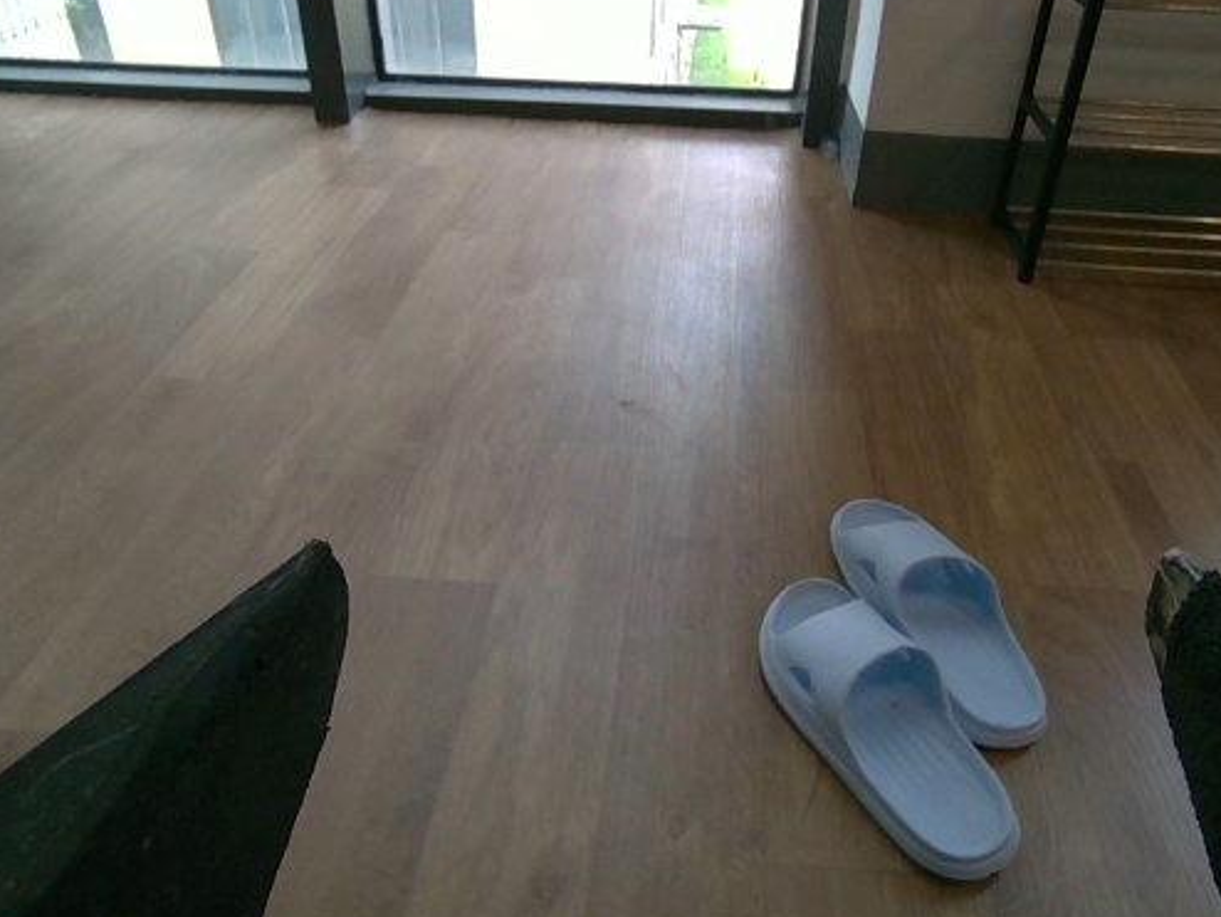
Question: If the camera panned left, would the pale blue moulded slide sandal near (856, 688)'s distance from the centre of the view grow?
Answer: Yes.

Question: If the camera swivels sideways, in which direction, right or left, is the pale blue moulded slide sandal lost before it is ever centred?
Answer: Left.

